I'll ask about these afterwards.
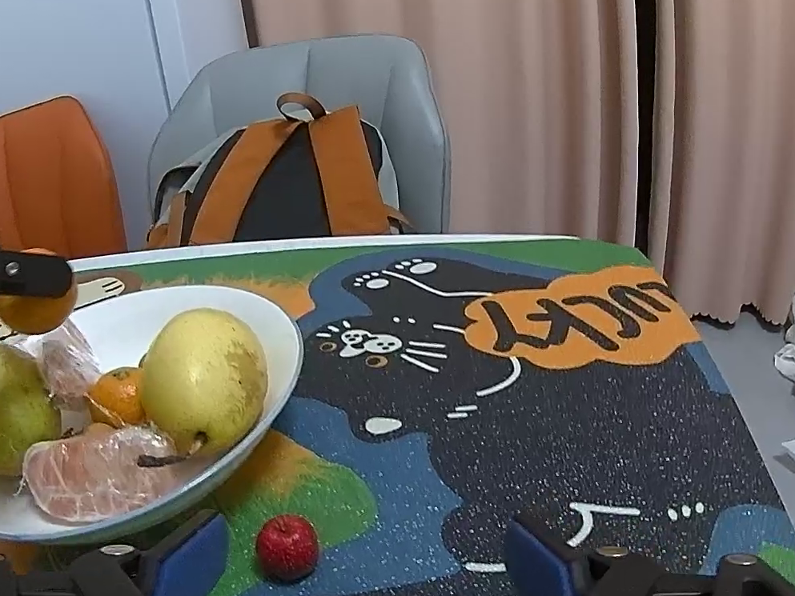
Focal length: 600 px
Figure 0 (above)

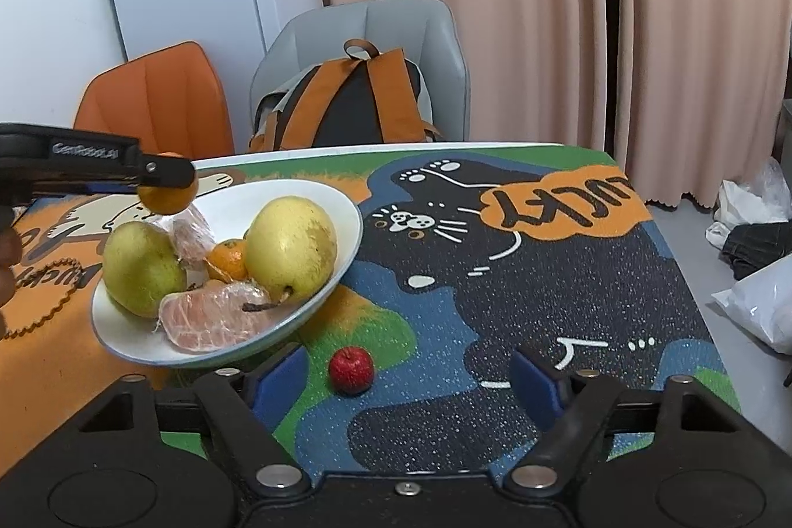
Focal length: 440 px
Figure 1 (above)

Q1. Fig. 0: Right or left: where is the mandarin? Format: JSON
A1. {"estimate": "left"}

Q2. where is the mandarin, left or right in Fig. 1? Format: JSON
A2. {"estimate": "left"}

